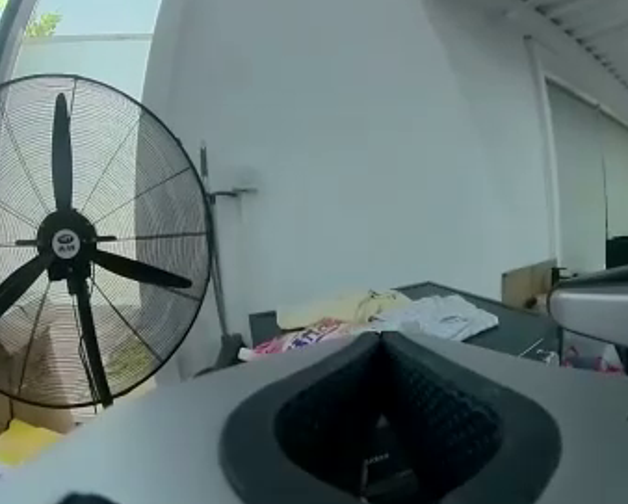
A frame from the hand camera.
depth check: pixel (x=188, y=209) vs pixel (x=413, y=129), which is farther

Pixel (x=413, y=129), by depth.

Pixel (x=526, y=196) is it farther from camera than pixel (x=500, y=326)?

Yes

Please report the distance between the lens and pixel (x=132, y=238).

I'd say 73.8 cm.

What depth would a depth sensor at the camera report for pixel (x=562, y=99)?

Roughly 169.7 cm.

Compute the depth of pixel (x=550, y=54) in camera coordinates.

Its depth is about 143.4 cm.

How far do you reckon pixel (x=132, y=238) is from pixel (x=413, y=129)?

Roughly 112.4 cm in a straight line.

